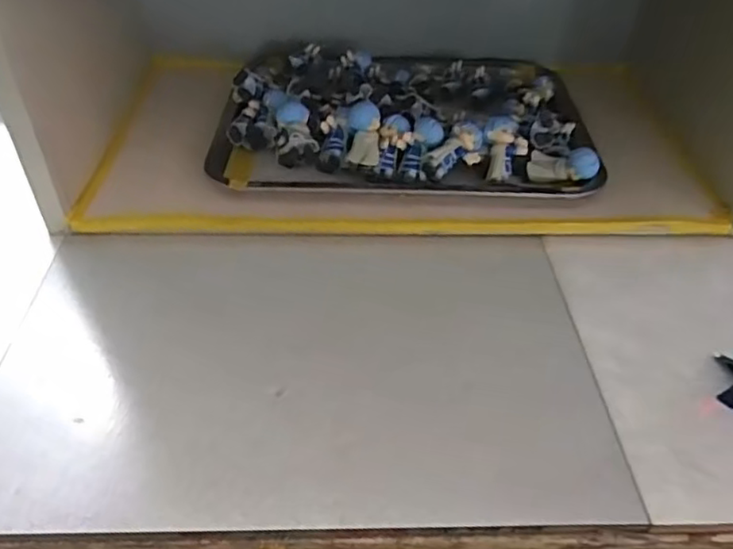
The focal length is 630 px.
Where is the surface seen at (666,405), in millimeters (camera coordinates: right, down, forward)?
(191, 84, 408)

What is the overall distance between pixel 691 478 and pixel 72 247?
47.2 cm

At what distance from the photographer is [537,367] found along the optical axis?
17.17 inches

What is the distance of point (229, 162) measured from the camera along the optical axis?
57.4 centimetres

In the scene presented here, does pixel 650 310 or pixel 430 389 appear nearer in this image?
pixel 430 389

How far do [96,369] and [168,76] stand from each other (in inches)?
15.44

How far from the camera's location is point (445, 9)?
78.7 centimetres

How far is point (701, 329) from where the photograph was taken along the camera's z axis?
18.15 inches

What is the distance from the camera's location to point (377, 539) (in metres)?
0.348

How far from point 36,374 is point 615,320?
40.4 centimetres

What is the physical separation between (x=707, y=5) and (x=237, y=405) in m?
0.493

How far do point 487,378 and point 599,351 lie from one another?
8.2cm

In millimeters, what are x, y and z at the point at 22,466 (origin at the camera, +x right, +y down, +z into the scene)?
(-199, 111, 363)

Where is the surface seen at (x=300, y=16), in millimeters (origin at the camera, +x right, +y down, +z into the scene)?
(-78, -305, 745)

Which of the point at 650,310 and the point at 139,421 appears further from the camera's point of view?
the point at 650,310

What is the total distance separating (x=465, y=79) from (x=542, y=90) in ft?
0.262

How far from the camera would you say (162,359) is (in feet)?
1.414

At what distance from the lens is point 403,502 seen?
359 mm

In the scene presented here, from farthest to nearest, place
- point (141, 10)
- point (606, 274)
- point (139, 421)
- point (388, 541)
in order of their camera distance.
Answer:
point (141, 10), point (606, 274), point (139, 421), point (388, 541)

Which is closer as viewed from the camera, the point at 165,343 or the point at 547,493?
the point at 547,493

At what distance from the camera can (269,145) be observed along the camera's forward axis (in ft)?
1.926

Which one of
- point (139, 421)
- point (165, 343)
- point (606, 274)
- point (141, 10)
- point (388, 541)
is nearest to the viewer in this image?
point (388, 541)

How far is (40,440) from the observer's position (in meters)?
0.377
